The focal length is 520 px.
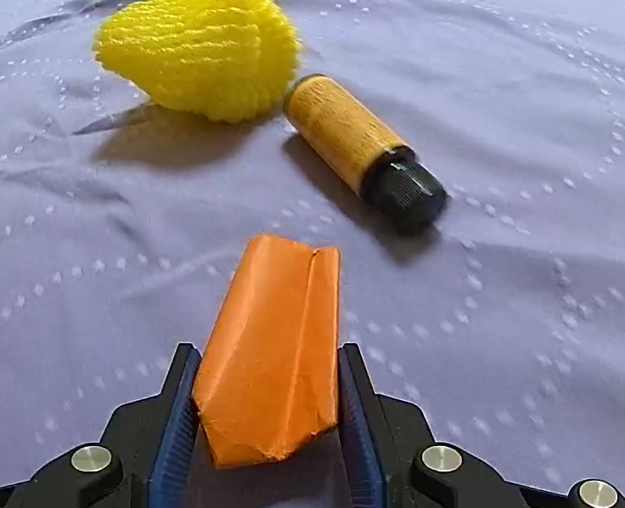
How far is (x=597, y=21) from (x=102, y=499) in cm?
31.7

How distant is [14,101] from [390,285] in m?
0.22

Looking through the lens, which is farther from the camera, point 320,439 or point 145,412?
point 320,439

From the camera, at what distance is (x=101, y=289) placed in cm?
15.9

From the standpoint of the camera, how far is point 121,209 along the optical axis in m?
0.18

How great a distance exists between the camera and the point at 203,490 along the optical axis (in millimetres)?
118

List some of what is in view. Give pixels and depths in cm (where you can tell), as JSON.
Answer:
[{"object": "purple worktop", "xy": [565, 279], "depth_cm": 14.9}, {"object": "small bottle", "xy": [357, 151], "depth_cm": 16.3}, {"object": "orange folded paper", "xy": [277, 355], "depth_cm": 10.9}, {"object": "yellow foam net", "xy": [200, 58]}]

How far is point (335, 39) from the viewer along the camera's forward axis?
24.6cm

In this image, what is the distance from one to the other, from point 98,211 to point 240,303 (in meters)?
0.09

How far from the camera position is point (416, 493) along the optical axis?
0.247ft

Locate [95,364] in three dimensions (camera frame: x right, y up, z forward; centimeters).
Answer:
(-6.3, -3.3, 14.2)

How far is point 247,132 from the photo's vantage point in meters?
0.20

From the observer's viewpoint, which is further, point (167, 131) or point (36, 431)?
point (167, 131)

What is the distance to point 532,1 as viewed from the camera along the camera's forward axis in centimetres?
26.5

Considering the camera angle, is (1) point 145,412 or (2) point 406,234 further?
(2) point 406,234

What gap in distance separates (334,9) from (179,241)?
6.77 inches

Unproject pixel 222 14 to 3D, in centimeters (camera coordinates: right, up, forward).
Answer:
(-3.2, 8.8, 17.7)

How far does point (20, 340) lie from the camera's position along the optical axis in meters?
0.15
